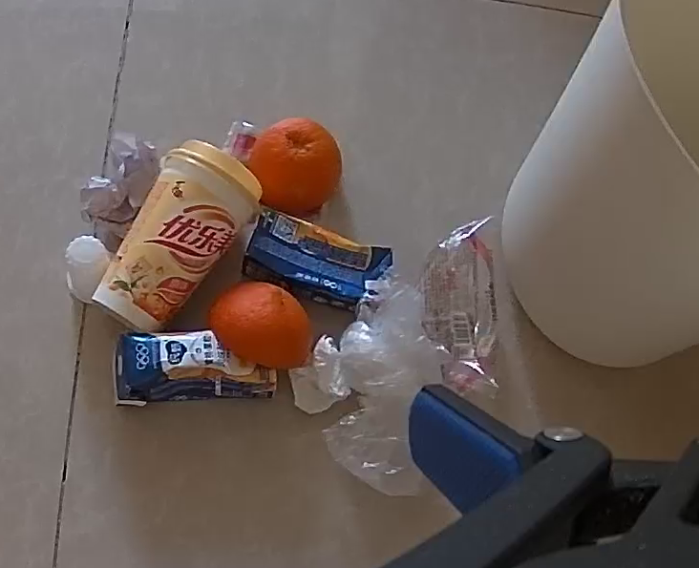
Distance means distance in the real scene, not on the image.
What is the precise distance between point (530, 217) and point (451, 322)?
0.102 m

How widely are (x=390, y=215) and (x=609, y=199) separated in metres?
0.232

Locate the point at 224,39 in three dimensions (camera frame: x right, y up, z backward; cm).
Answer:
(-11.6, 23.7, -64.9)

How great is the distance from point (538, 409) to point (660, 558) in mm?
521

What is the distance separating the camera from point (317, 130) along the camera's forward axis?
1.887 feet

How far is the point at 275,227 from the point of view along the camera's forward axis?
54.2cm

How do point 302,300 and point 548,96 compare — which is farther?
point 548,96

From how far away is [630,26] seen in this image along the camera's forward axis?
1.553 ft

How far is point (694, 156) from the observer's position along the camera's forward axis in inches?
23.10

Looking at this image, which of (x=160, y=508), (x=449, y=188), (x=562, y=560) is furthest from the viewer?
(x=449, y=188)

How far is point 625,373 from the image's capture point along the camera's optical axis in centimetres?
59.8

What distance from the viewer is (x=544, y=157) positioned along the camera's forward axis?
512 mm

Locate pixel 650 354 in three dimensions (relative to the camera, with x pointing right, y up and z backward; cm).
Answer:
(24.5, -6.0, -53.1)

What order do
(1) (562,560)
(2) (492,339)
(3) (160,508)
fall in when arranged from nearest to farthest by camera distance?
(1) (562,560) → (3) (160,508) → (2) (492,339)

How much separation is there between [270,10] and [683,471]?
666 mm

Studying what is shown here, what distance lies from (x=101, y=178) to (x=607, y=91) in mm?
406

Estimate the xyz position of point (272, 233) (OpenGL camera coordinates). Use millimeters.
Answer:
(-59, 39, -539)

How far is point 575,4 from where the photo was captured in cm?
76.6

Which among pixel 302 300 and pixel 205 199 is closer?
pixel 205 199

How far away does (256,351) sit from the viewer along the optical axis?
0.488 metres

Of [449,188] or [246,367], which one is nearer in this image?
[246,367]

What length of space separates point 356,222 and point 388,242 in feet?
0.105

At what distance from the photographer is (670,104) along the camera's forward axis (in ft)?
1.835
